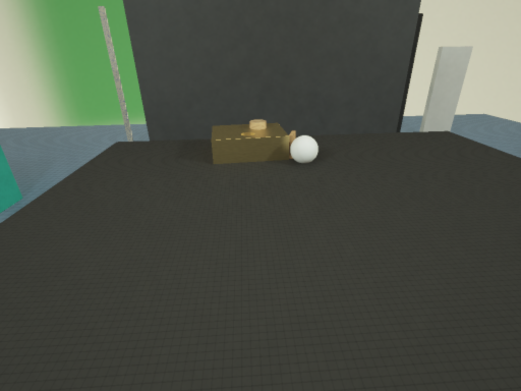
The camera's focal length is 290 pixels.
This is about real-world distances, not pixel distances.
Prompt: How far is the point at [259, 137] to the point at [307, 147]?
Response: approx. 4.7 inches

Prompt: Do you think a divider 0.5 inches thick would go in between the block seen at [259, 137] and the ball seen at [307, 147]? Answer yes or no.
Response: no

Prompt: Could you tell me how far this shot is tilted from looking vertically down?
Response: approx. 64 deg

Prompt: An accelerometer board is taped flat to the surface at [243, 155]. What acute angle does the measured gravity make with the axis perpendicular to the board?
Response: approx. 90 deg

